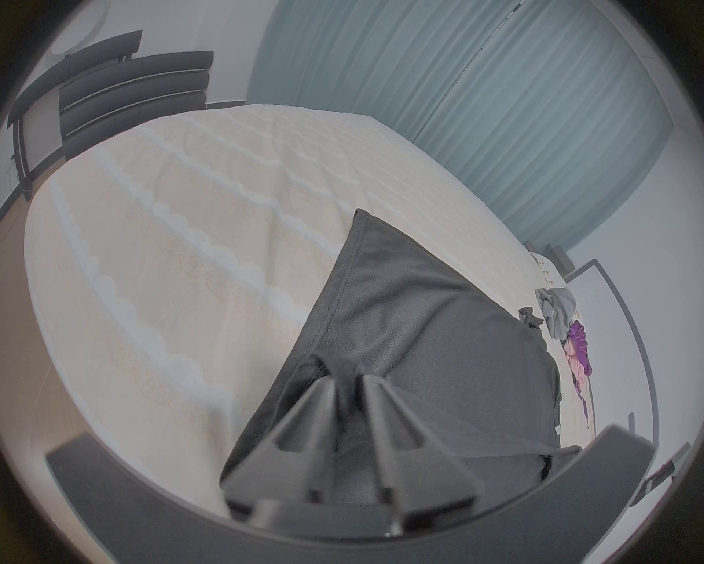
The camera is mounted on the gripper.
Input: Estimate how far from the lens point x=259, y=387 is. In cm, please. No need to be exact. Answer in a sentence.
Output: Point x=259, y=387 lies at roughly 10 cm from the camera.
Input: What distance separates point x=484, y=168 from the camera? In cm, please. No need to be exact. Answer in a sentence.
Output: The range from the camera to point x=484, y=168 is 110 cm.
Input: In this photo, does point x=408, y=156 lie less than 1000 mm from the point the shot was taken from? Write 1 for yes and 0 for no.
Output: 1
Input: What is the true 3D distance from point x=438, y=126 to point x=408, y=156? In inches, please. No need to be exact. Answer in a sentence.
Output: Going straight from point x=438, y=126 to point x=408, y=156 covers 34 in.
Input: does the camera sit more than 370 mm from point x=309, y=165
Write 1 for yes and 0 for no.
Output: 0
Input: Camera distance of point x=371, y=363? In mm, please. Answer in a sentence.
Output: From where the picture was taken, point x=371, y=363 is about 132 mm away.
